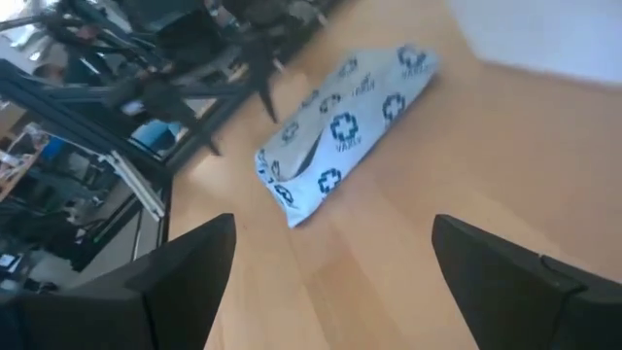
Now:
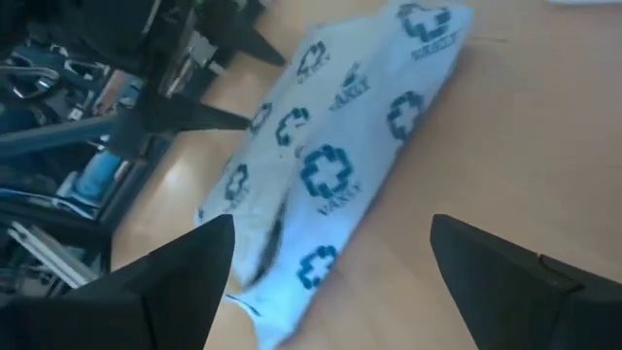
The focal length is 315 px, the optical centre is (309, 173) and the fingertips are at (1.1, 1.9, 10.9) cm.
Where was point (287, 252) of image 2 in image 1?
[314, 165]
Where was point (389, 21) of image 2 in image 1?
[391, 54]
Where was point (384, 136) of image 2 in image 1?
[379, 115]
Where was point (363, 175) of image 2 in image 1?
[363, 134]
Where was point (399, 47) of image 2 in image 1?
[395, 68]
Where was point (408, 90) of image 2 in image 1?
[397, 92]
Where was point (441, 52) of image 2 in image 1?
[418, 75]
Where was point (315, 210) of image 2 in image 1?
[334, 146]
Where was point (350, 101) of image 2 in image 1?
[363, 93]
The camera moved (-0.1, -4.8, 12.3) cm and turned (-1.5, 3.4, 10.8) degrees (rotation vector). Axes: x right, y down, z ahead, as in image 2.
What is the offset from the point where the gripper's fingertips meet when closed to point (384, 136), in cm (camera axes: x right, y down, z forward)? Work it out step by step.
In image 1: (379, 115)
Lens distortion: small
Corrected for the turn = (379, 115) rotated by (1.5, -3.4, -10.8) degrees = (347, 97)
Parallax in y = 97 - 136 = -39 px
Pixels from centre = 97 - 173 = -76 px
Depth = (focal length * move down - pixels from centre * move ahead) / parallax = (315 * (-4.8) - (-76) * 12.3) / (-39) = (-1512 - (-934.8)) / (-39) = -577.2 / (-39) = 14.8 cm
Right of the camera = (x - centre x) * depth / focal length = (384 - 309) * 14.8 / 315 = 3.5 cm
Down from the camera = (y - centre y) * depth / focal length = (136 - 173) * 14.8 / 315 = -1.7 cm
Offset = (right, down, depth) - fingertips = (3.5, -1.7, 14.8) - (1.1, 1.9, 10.9) = (2.4, -3.6, 3.9) cm
Between the fingers? no
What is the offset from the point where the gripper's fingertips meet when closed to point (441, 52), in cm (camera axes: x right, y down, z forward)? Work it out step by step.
In image 1: (418, 75)
Lens distortion: small
Corrected for the turn = (418, 75) rotated by (1.5, -3.4, -10.8) degrees = (378, 51)
Parallax in x = 378 - 441 = -63 px
Pixels from centre = 378 - 309 = 69 px
Depth = (focal length * move right - pixels from centre * move ahead) / parallax = (315 * (-0.1) - 69 * 12.3) / (-63) = (-31.5 - 848.7) / (-63) = -880.2 / (-63) = 14.0 cm
Right of the camera = (x - centre x) * depth / focal length = (441 - 309) * 14.0 / 315 = 5.9 cm
Down from the camera = (y - centre y) * depth / focal length = (52 - 173) * 14.0 / 315 = -5.4 cm
Offset = (right, down, depth) - fingertips = (5.9, -5.4, 14.0) - (1.1, 1.9, 10.9) = (4.8, -7.3, 3.1) cm
Between the fingers? no
